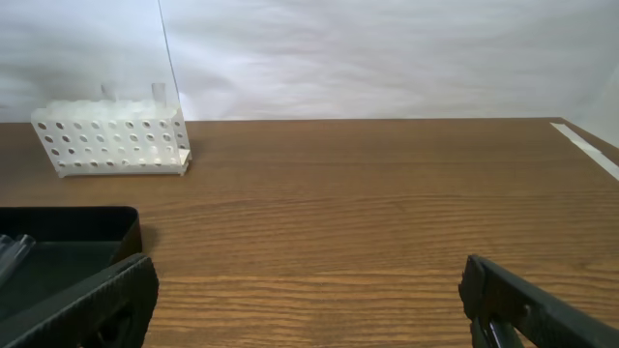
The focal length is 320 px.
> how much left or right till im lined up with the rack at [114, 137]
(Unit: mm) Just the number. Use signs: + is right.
-282
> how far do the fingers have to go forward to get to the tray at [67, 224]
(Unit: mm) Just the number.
159
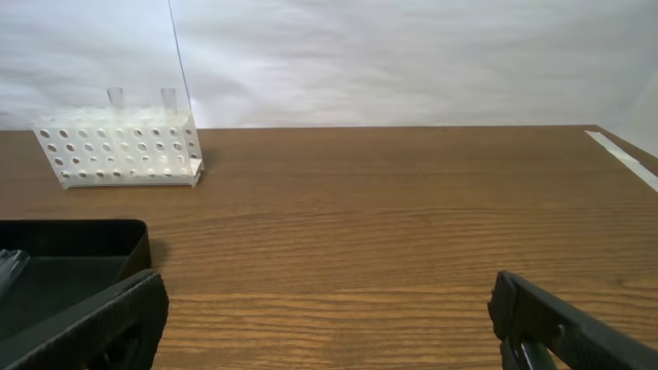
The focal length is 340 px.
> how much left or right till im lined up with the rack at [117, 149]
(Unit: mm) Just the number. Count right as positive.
-289
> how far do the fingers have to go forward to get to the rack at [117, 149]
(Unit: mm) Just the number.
295
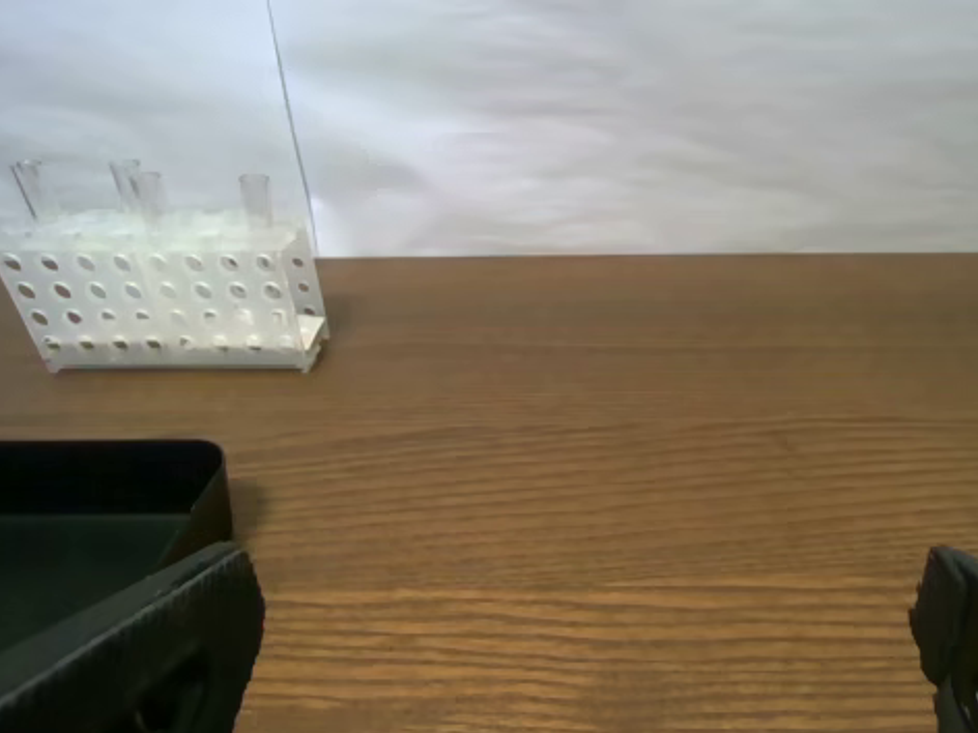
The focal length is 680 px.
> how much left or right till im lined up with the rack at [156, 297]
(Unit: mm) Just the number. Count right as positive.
-292
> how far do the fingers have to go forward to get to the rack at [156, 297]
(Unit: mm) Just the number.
296
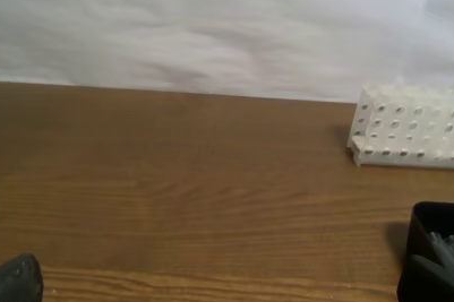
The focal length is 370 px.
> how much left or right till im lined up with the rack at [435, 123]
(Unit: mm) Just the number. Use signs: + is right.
+249
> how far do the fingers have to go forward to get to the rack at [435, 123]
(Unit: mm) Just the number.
336
